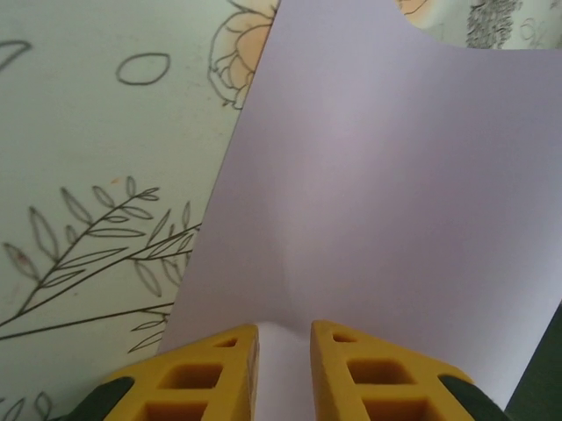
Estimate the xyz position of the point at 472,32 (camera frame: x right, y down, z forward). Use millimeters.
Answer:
(68, -62, 119)

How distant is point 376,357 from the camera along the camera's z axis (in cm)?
7.1

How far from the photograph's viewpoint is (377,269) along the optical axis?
101 millimetres

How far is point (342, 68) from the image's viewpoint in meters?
0.080

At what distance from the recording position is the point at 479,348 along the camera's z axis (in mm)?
109

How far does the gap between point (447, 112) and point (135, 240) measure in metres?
0.089

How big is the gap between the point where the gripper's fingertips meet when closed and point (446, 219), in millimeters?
59

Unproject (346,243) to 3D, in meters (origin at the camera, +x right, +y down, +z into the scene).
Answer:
(0.019, 0.009, 0.094)

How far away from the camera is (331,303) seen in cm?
9.6

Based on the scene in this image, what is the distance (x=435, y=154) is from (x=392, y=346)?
0.186 ft

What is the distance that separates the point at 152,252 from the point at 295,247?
0.036 meters

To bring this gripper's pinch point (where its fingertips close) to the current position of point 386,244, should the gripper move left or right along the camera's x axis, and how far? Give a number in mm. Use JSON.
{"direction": "right", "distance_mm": 30}

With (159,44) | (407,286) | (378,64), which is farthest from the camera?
(407,286)

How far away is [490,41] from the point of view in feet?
0.431

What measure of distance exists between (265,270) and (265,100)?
1.54 inches

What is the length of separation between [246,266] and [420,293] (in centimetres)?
5.9

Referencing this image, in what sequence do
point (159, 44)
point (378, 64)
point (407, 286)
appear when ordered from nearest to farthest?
1. point (159, 44)
2. point (378, 64)
3. point (407, 286)

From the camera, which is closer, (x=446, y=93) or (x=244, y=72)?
(x=244, y=72)

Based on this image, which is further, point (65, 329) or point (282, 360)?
point (282, 360)

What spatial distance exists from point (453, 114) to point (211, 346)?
9.0 centimetres

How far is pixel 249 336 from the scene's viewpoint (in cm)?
8.1

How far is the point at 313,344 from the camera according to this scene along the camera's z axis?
0.280 ft

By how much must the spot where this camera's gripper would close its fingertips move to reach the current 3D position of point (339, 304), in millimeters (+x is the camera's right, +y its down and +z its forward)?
(16, -8, 4)

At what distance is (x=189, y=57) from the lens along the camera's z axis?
0.055 meters

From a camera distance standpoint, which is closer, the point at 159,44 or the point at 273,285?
the point at 159,44

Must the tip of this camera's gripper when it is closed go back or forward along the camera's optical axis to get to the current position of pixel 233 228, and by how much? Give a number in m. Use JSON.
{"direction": "back", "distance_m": 0.019}

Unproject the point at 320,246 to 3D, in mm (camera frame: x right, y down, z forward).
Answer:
(11, 9, 90)
